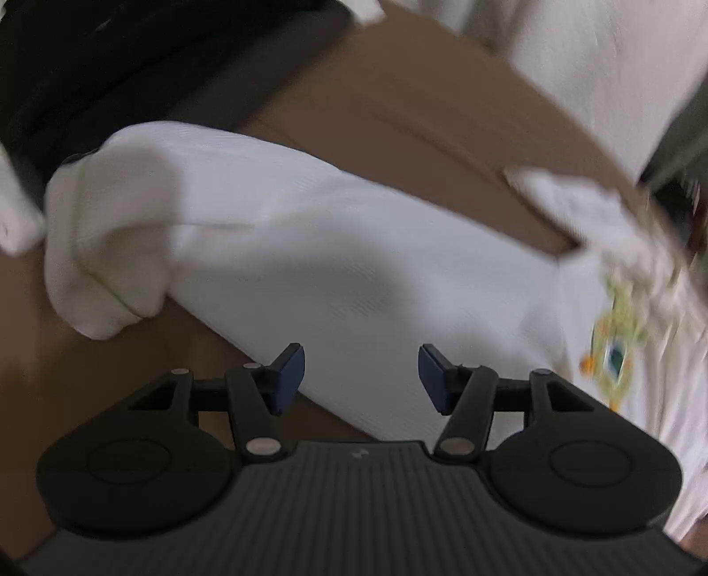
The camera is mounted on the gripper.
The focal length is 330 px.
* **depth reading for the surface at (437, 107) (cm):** 36.4
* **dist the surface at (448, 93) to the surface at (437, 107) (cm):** 4.9
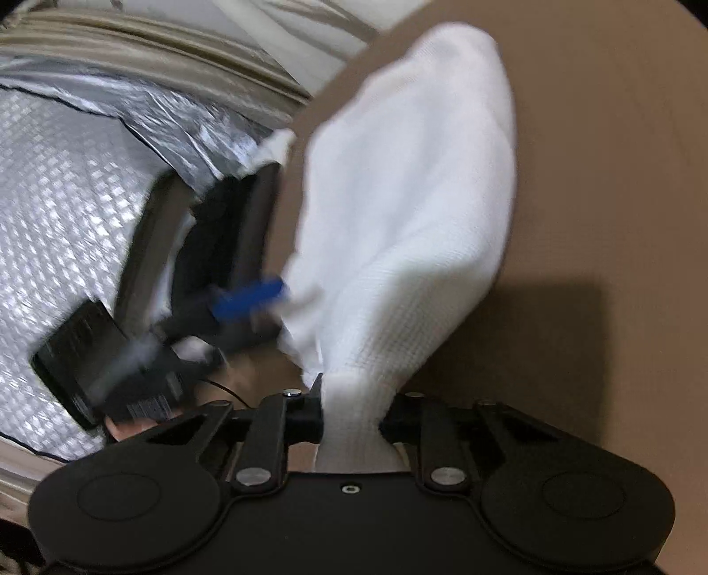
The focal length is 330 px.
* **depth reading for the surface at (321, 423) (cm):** 9.6
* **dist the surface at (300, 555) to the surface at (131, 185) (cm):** 126.5
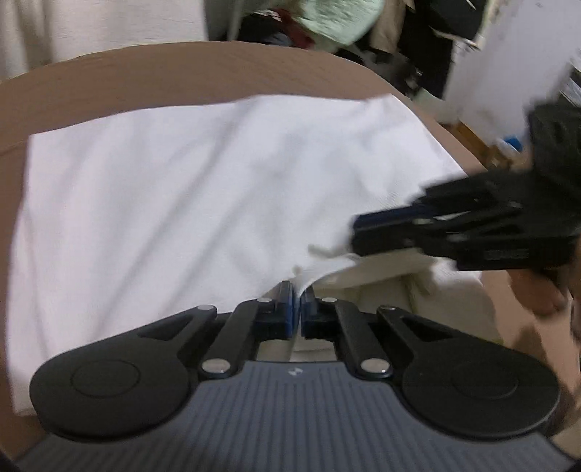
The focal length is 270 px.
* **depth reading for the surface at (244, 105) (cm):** 30.2
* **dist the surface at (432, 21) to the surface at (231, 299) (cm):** 140.9
